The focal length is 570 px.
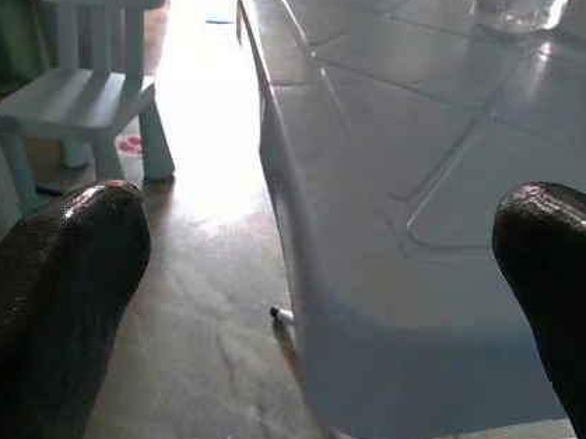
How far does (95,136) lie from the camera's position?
1174 millimetres

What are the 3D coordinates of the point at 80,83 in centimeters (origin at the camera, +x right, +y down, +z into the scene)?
(-50.6, -32.4, 132.8)

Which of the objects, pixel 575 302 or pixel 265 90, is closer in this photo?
pixel 575 302

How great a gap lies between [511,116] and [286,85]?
0.362 feet

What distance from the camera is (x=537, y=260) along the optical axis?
0.298 ft

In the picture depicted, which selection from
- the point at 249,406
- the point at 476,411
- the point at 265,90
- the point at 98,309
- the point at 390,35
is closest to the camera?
the point at 98,309

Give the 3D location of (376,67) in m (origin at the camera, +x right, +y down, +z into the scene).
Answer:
(0.047, -0.085, 0.316)

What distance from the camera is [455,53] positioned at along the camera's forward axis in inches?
13.56

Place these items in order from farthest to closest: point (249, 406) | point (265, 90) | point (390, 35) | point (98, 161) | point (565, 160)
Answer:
point (98, 161) > point (249, 406) > point (390, 35) > point (265, 90) > point (565, 160)

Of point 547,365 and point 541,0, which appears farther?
point 541,0

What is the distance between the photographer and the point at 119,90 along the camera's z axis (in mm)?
1308

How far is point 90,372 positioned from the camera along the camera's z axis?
7.8 cm

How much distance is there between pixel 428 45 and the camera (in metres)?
0.35

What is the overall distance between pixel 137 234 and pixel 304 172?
0.12 meters

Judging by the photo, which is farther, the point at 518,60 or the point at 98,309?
the point at 518,60

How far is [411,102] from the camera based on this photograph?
10.84 inches

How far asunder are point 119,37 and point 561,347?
1444 millimetres

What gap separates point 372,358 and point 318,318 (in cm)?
1.9

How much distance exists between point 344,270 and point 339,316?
0.02 m

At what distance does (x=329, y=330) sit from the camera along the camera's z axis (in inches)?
6.22

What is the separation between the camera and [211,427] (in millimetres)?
955

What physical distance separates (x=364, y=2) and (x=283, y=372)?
75.5cm

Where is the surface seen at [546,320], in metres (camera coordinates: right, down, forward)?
(0.039, 0.016, 0.090)
